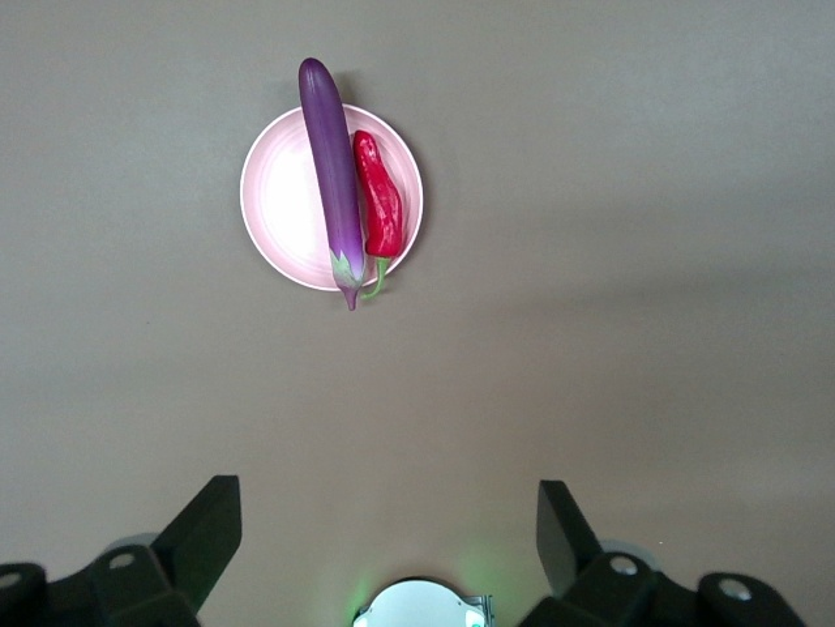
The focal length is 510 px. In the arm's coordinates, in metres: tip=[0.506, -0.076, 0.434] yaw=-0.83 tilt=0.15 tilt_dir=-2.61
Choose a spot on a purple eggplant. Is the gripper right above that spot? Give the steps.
Purple eggplant: at (322, 110)
Spot straight below the gripper: (424, 283)
Gap right in the image: about -0.092 m
Gap up in the image: about 0.183 m
Image right, in the arm's axes = (cos(yaw), sin(yaw)) = (cos(-0.83), sin(-0.83)) = (0.675, -0.738)
Image up, in the arm's axes = (-sin(yaw), cos(yaw)) = (0.738, 0.675)
Move = gap right * image right + gap up * image up = -0.092 * (0.675, -0.738) + 0.183 * (0.738, 0.675) = (0.073, 0.191) m
Target = tip + move = (0.506, -0.076) + (0.073, 0.191) = (0.579, 0.115) m
Distance to move = sqrt(0.073^2 + 0.191^2) = 0.204 m
Lined up (within 0.02 m)? 0.204 >= 0.02, so no
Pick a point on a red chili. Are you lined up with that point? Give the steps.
Red chili: at (384, 218)
Spot straight below the gripper: (424, 283)
Gap right in the image: about -0.039 m
Gap up in the image: about 0.078 m
Image right, in the arm's axes = (cos(yaw), sin(yaw)) = (cos(-0.83), sin(-0.83)) = (0.675, -0.738)
Image up, in the arm's axes = (-sin(yaw), cos(yaw)) = (0.738, 0.675)
Move = gap right * image right + gap up * image up = -0.039 * (0.675, -0.738) + 0.078 * (0.738, 0.675) = (0.031, 0.081) m
Target = tip + move = (0.506, -0.076) + (0.031, 0.081) = (0.537, 0.005) m
Distance to move = sqrt(0.031^2 + 0.081^2) = 0.087 m
Lined up (within 0.02 m)? 0.087 >= 0.02, so no
